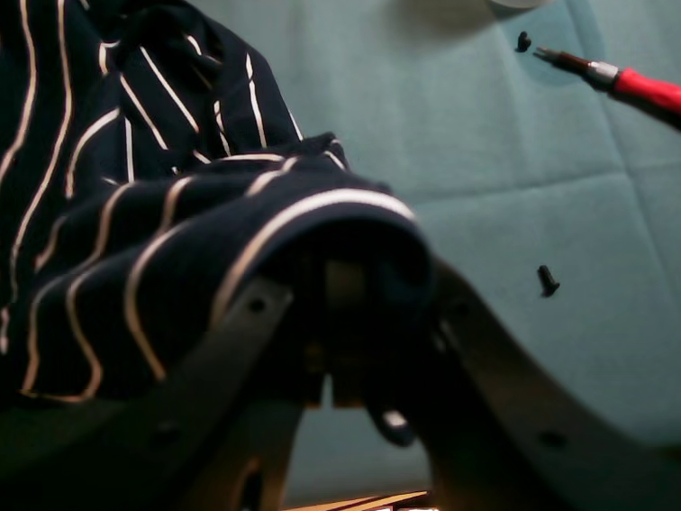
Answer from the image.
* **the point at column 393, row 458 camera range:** 27.9 cm
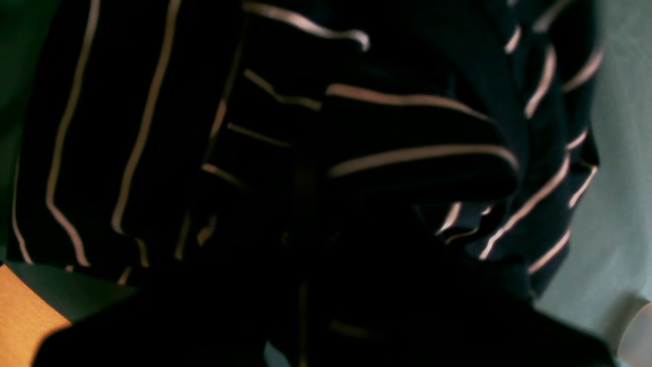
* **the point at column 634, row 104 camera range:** 21.2 cm
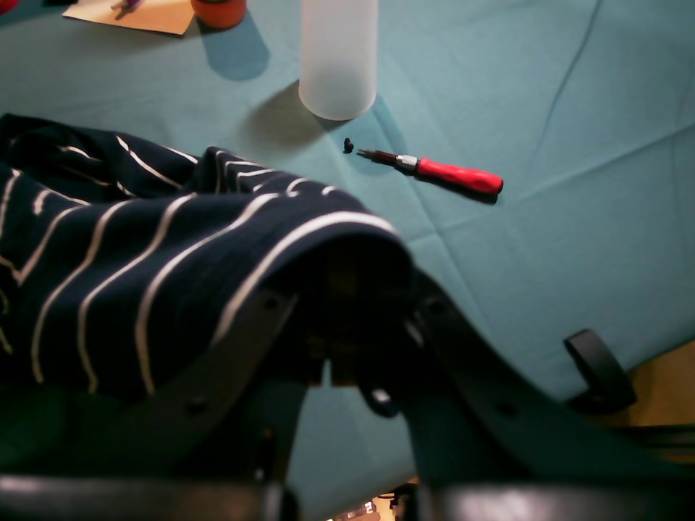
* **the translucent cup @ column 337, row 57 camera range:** 36.5 cm
